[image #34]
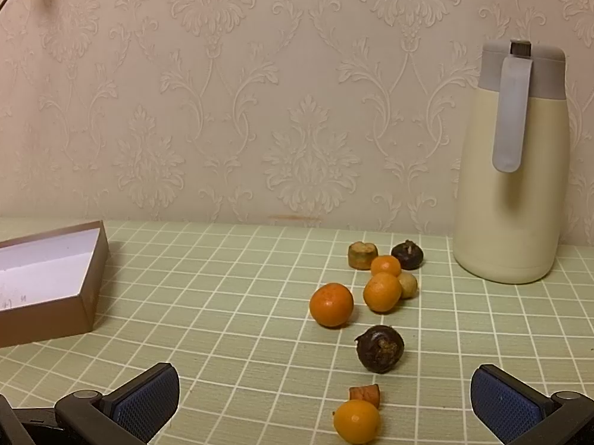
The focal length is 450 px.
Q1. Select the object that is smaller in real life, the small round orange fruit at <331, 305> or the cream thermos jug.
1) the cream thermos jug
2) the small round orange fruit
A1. 2

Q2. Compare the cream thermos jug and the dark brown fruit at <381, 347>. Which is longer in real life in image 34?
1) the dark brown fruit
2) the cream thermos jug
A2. 2

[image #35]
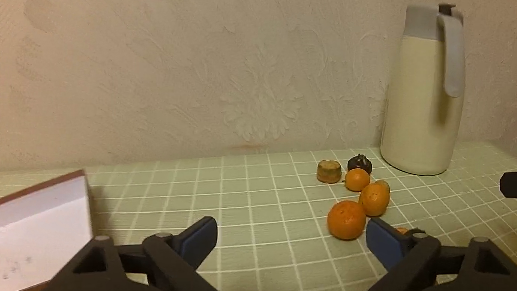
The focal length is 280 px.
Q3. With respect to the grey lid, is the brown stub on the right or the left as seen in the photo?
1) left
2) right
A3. 1

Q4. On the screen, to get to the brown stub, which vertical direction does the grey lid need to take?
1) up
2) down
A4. 2

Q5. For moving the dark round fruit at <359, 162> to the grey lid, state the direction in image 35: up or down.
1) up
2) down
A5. 1

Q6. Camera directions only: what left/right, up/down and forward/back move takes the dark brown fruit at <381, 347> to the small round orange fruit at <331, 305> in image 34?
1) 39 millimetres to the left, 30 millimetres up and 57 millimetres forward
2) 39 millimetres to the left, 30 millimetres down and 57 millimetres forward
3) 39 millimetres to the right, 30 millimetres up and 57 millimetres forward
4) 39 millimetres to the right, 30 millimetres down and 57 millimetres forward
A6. 1

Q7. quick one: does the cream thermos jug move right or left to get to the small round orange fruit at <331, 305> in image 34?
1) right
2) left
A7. 2

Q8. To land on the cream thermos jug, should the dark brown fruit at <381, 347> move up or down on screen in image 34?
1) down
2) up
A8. 2

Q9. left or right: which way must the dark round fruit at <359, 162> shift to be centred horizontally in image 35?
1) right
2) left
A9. 2

